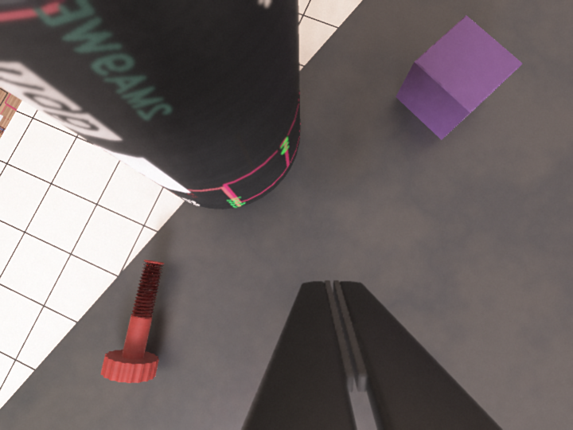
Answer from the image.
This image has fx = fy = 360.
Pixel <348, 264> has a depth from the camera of 6 inches.
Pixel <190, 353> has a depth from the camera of 6 inches.
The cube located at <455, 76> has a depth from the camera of 5 inches.
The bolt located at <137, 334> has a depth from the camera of 5 inches.
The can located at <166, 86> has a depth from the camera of 2 inches.
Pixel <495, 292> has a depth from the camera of 6 inches.
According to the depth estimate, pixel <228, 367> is 6 inches from the camera.
